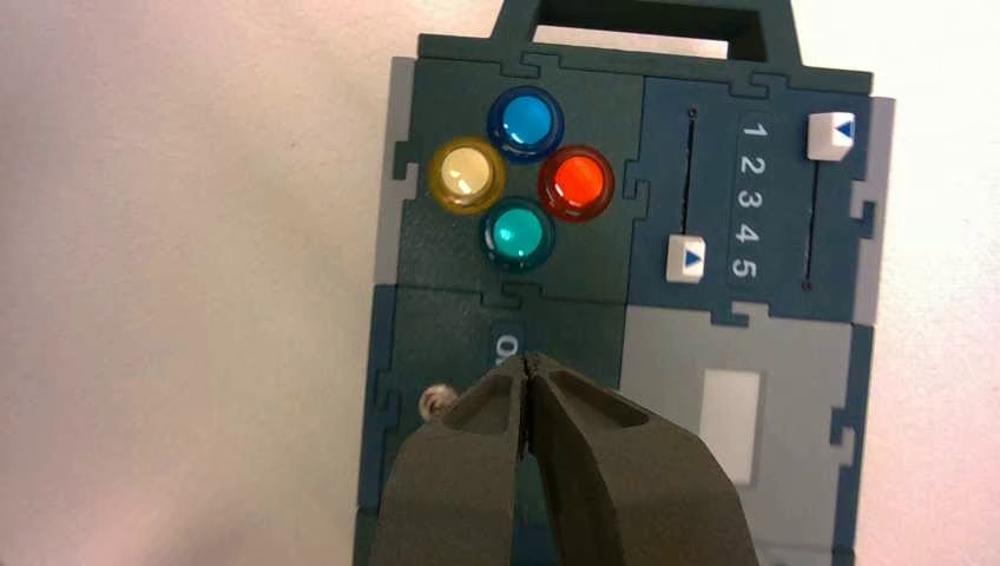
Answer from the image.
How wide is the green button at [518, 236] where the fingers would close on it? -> About 3.0 centimeters.
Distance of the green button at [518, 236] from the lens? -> The camera is 20.8 centimeters from the green button at [518, 236].
